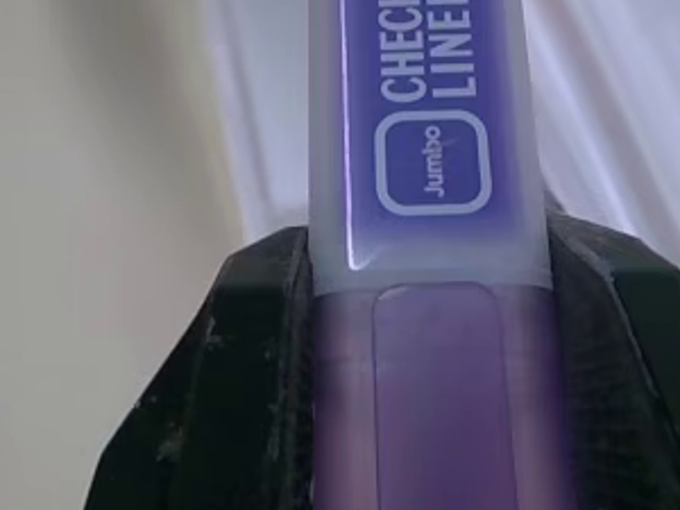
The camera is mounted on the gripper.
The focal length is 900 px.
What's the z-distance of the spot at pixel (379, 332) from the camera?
8.6 cm.
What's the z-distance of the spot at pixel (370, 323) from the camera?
8.6 cm.
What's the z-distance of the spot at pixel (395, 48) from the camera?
9.4 cm.
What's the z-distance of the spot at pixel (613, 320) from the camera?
7.4 cm.
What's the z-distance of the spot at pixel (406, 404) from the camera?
8.4 cm.
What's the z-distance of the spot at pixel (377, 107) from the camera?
9.2 cm.
